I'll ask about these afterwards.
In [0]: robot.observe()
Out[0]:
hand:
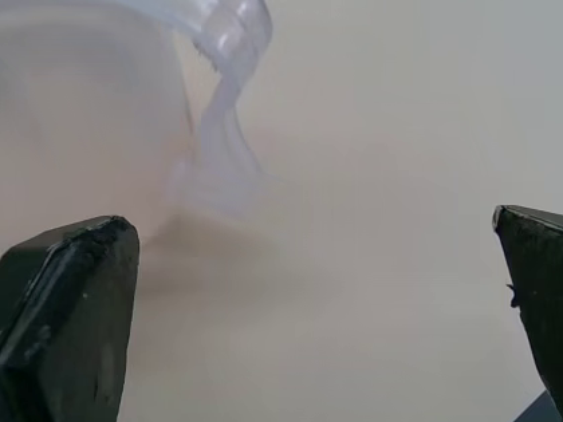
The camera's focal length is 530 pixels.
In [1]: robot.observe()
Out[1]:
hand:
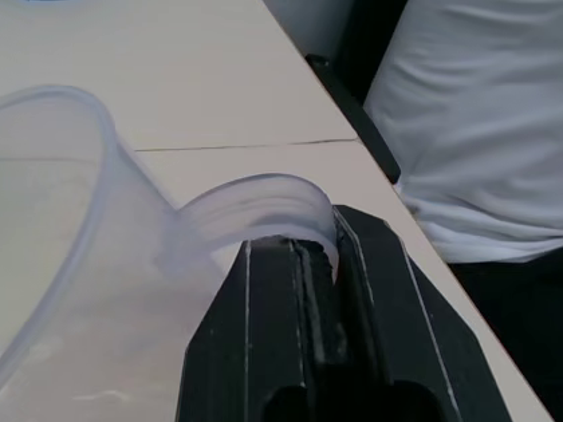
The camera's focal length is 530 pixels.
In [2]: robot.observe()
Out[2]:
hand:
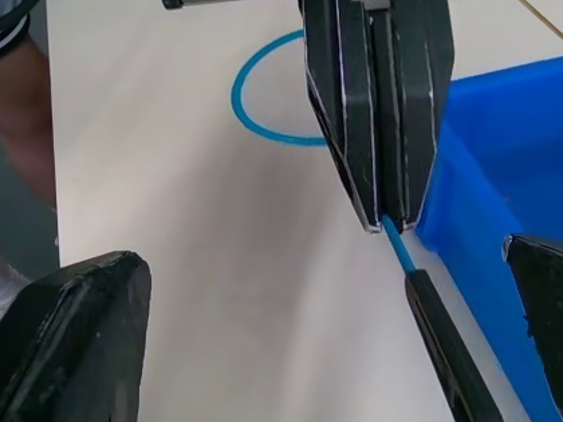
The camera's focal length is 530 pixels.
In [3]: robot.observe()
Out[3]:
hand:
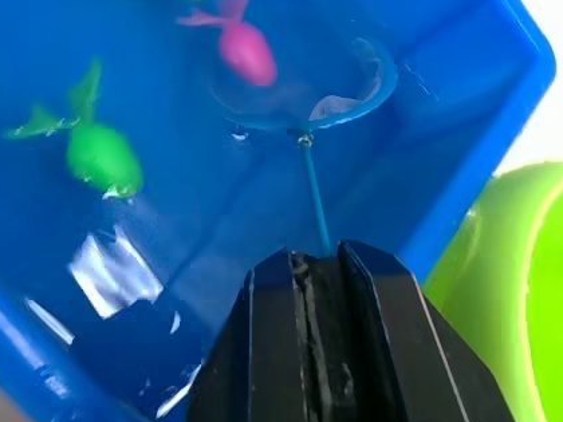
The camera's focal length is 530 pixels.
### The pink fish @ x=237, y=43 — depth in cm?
19.4 cm.

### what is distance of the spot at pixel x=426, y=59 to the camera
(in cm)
21.6 cm.

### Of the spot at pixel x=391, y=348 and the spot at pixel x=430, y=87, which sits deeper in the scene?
The spot at pixel x=430, y=87.

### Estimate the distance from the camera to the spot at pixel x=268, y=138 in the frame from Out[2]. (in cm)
37.7 cm.

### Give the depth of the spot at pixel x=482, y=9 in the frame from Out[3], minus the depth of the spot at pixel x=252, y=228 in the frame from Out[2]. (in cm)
-13.1 cm.

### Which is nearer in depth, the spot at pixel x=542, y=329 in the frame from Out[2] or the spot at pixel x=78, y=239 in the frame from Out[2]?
The spot at pixel x=542, y=329 in the frame from Out[2].

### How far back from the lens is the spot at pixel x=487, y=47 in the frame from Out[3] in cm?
20.2 cm.

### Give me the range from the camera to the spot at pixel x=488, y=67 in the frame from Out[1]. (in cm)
59.9 cm.

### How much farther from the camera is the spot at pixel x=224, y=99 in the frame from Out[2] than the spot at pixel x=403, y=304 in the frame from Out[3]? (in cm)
34.4 cm.

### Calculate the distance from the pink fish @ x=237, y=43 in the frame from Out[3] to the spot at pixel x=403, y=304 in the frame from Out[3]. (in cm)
15.0 cm.

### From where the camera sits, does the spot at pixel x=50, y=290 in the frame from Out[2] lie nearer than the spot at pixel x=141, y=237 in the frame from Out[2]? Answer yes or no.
Yes.

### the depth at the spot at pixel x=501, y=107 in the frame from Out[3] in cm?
18.0 cm.

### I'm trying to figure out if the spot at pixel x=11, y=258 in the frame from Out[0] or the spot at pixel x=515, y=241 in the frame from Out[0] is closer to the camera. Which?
The spot at pixel x=11, y=258 in the frame from Out[0].

